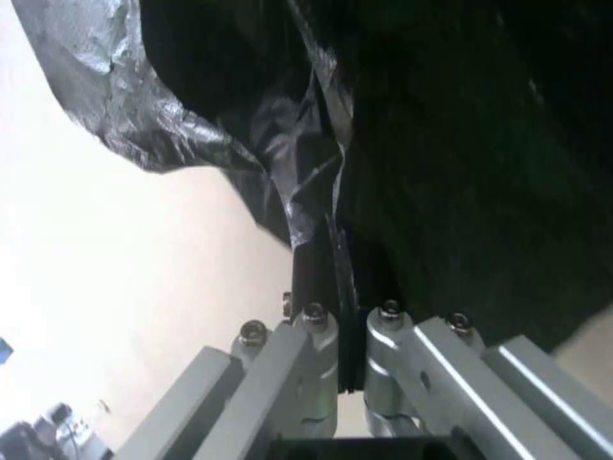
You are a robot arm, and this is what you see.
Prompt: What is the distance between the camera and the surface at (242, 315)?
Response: About 44.3 centimeters

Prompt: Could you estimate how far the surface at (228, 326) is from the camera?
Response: About 46.7 centimeters

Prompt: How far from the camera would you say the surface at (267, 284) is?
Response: About 40.2 centimeters

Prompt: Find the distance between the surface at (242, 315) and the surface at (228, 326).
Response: About 3.9 centimeters

